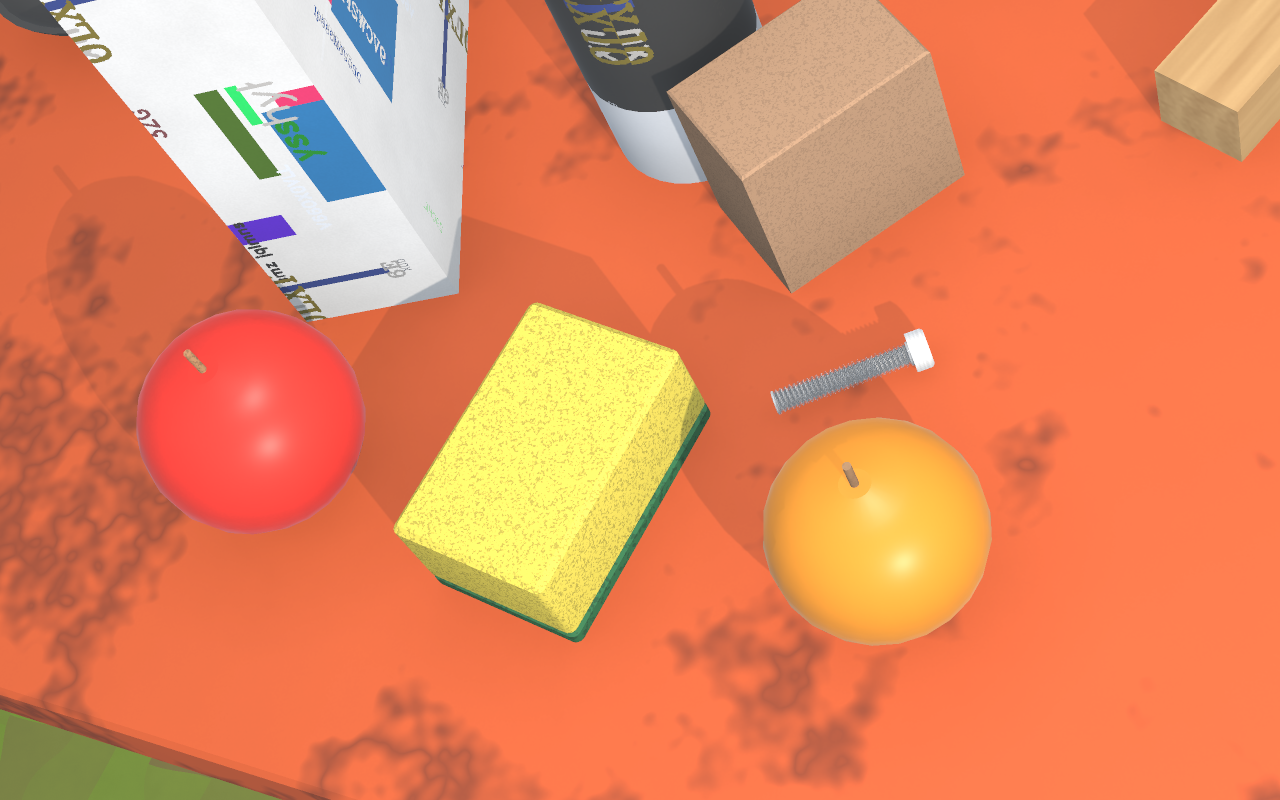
Tell me if the spot at (x=287, y=305) is farther away than the spot at (x=1110, y=452).
yep
Report the depth value at the box @ (x=819, y=132). Give it in cm. Just the number.
59.7
Could you estimate how far the bolt @ (x=857, y=372) is from the camera in cm? Just the number.
61.5
What's the depth of the sponge @ (x=555, y=470) in this frame in cm? Just the number.
59.4
